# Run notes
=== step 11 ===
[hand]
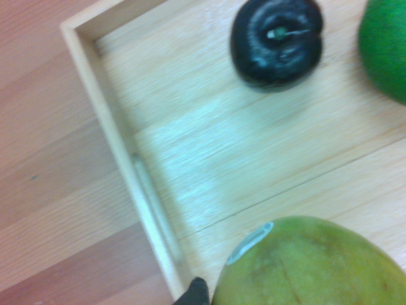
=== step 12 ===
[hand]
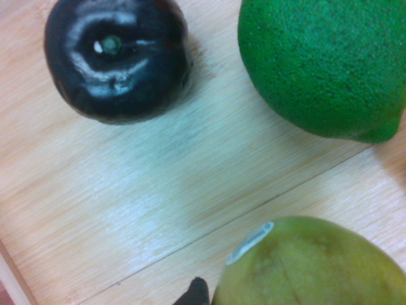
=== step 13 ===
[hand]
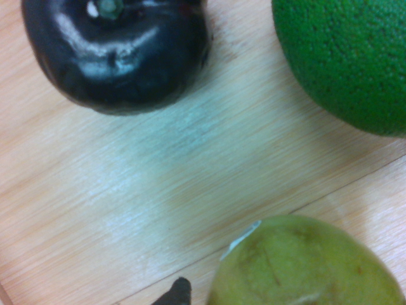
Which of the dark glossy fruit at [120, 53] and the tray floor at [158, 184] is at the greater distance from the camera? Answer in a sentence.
In this photo, of the dark glossy fruit at [120, 53] and the tray floor at [158, 184], the more distant one is the tray floor.
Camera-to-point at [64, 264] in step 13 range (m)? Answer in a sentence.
The range from the camera to the point at [64, 264] in step 13 is 0.160 meters.
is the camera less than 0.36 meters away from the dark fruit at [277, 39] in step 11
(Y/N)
Y.
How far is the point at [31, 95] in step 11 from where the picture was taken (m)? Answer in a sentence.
From where the picture was taken, the point at [31, 95] in step 11 is about 0.287 meters away.
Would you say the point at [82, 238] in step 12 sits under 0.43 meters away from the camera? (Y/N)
Y.
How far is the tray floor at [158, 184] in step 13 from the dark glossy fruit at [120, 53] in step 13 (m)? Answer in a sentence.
From the tray floor at [158, 184] in step 13 to the dark glossy fruit at [120, 53] in step 13 it is 0.062 meters.
